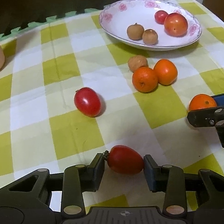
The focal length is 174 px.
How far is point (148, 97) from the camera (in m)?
0.226
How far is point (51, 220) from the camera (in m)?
0.052
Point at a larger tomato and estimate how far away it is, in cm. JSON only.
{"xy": [175, 24], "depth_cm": 25.9}
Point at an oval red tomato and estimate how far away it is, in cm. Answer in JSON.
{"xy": [125, 159], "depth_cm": 14.3}
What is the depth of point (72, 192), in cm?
7.4
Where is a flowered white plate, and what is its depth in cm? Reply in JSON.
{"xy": [122, 19], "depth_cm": 30.4}
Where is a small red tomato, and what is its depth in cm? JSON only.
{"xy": [160, 17], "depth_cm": 29.1}
